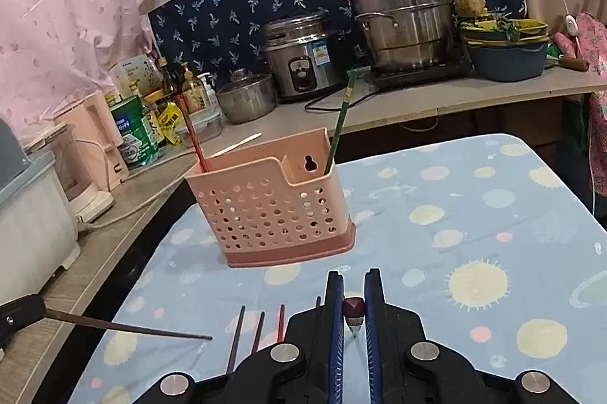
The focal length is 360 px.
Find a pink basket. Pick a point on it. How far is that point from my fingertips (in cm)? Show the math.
Where the fingertips would meet: pixel (358, 293), depth ~ 12.9 cm
Pink basket: pixel (267, 199), depth ~ 41.3 cm
Ahead = object depth - fingertip depth = 41.3 - 12.9 = 28.4 cm
Right of the fingertips ~ -10.4 cm
Down from the fingertips ~ -3.1 cm
Straight-line distance = sqrt(ahead**2 + right**2 + down**2) = sqrt(28.4**2 + (-10.4)**2 + (-3.1)**2) = 30.4 cm
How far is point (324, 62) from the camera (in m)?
1.018
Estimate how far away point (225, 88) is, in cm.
101.0
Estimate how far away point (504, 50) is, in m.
0.763
